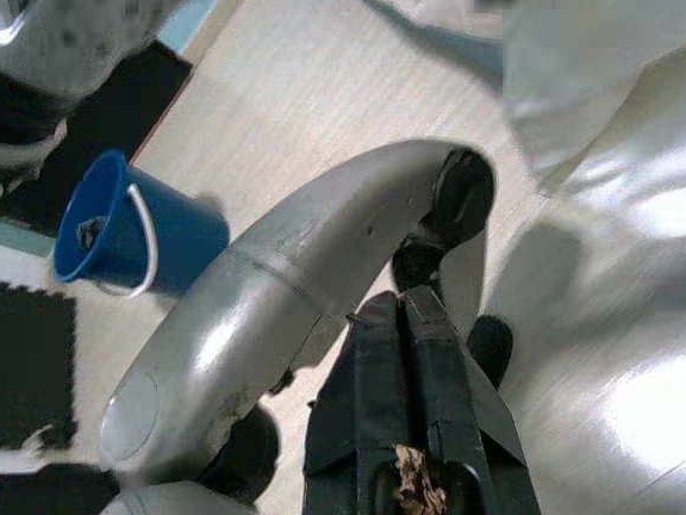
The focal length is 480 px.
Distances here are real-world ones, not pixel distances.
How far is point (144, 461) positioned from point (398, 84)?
78.6 cm

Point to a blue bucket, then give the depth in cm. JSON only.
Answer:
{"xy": [117, 239], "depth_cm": 86.7}

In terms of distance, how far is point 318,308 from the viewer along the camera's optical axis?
0.284 meters

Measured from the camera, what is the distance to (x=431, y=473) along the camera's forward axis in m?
0.063

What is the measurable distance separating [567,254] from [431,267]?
0.312 metres

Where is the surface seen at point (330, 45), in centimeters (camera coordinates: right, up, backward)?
(-2.8, 47.6, -108.6)

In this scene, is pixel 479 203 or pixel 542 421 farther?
pixel 542 421

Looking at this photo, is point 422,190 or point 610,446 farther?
point 610,446

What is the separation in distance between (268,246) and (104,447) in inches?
5.46

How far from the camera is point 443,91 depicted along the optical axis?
2.631 feet

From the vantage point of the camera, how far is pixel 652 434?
53.9 cm

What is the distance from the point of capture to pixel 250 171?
3.741 ft

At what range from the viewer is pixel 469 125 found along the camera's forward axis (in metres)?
0.748

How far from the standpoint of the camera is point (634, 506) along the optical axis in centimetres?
53.0

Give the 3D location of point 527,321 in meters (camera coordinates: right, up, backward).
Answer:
(0.247, -0.086, -0.650)

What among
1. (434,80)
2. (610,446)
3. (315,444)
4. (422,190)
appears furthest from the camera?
(434,80)

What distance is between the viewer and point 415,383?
2.91 inches

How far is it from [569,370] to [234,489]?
48.2 cm
